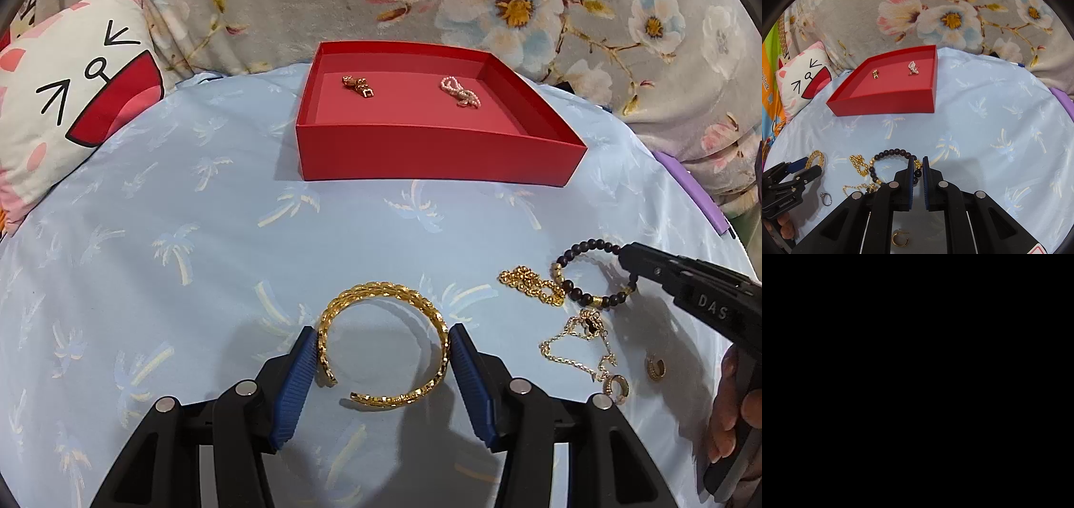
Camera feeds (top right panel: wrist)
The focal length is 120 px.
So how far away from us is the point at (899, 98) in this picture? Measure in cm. The point at (899, 98) sits about 18.3 cm away.
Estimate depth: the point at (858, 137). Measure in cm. Estimated at 19.0 cm.
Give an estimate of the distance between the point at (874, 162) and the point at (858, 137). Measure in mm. About 65 mm apart.
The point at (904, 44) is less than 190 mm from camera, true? no
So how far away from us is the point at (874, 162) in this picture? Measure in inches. Looks like 6.1 in.
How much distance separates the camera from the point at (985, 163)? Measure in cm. Around 12.9 cm.
